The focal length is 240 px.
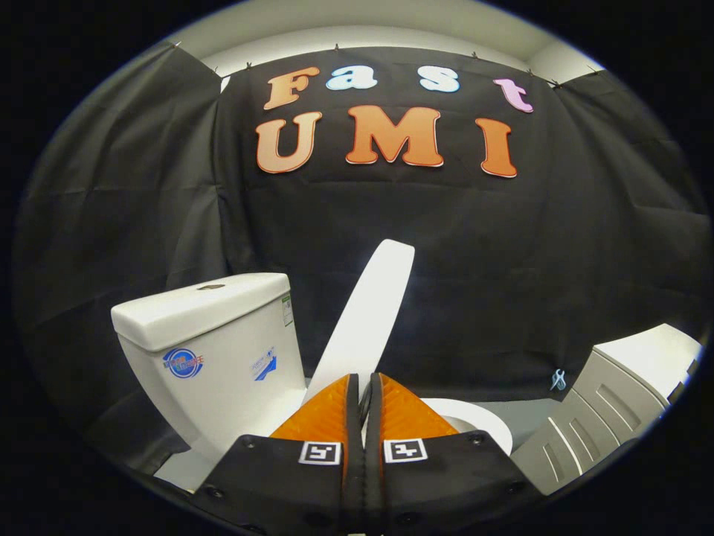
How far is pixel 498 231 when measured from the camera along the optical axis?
0.87 meters

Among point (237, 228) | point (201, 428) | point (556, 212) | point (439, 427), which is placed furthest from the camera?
point (237, 228)

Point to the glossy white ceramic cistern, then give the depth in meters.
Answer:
[215, 335], 0.281 meters

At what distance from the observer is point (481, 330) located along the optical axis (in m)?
0.95

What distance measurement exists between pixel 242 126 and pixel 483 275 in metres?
1.49

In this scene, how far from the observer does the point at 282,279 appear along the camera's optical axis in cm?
49.0

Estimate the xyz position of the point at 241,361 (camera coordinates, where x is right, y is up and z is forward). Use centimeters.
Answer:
(-18.3, -16.5, 32.6)

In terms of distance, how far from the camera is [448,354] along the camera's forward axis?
991mm

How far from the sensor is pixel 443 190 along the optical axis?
0.89 m

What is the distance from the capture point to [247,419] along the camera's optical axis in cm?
29.8

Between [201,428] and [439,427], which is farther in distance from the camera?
[201,428]

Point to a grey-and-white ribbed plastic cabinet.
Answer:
[613,398]

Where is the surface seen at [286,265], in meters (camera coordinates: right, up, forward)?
(-0.320, 0.015, 1.081)

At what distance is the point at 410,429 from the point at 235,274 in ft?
3.93

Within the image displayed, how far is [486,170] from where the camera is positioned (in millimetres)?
844

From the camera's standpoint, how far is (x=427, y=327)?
99.0cm

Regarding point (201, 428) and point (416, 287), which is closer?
point (201, 428)

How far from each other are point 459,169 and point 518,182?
0.28 meters

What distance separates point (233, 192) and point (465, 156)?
1.10 metres

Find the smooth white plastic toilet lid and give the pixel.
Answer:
[367,313]
